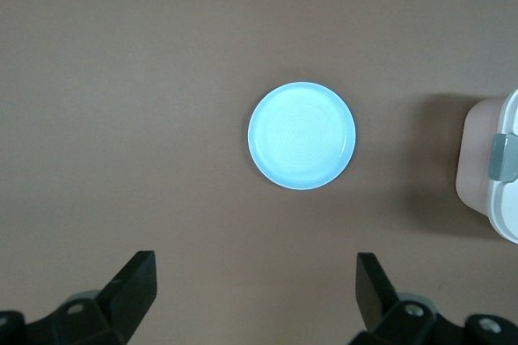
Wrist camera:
Question: How should the TCP move, along its own three axes, to reach the light blue plate at <302, 135>? Give it in mm. Number only. Count left and up and forward as positive.
Answer: (-55, +37, +441)

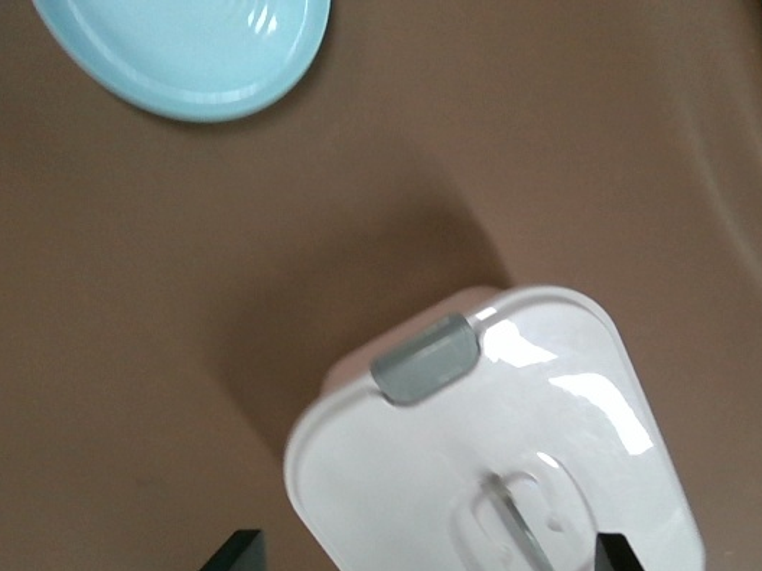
Question: How should the TCP move, along its own three axes, to reach the light blue plate at <205, 61>? Give it in mm. Number only. Use signs: + is left and up and forward.
Answer: (+170, +244, +243)

